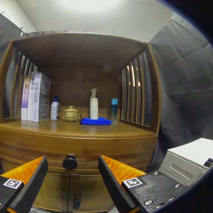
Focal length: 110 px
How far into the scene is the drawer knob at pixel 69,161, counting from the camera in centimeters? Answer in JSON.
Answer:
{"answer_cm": 21.9}
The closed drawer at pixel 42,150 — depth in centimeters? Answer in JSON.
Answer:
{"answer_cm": 23.5}
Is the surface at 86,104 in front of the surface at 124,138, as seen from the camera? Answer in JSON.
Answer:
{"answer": false}
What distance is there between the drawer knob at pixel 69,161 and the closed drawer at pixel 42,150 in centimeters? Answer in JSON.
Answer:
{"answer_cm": 8.9}
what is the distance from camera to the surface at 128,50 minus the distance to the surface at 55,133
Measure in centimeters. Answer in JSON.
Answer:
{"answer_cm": 15.0}
